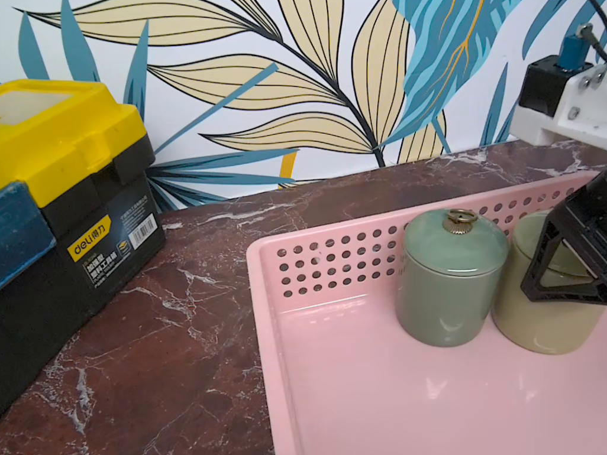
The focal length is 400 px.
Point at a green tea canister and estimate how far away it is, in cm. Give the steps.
Pixel: (446, 283)
Edge pixels: (443, 347), (460, 209)
Span in pixels = sqrt((460 - 443)**2 + (347 - 209)**2) = 139 px
True span ~ 11.0 cm
Distance from the camera = focal length * true span / span in pixels = 400 * 11.0 / 139 = 31.7 cm
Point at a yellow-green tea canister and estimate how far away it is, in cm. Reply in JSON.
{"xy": [542, 325], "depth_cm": 31.6}
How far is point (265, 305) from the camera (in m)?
0.292
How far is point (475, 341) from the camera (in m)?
0.349
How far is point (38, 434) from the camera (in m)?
0.330
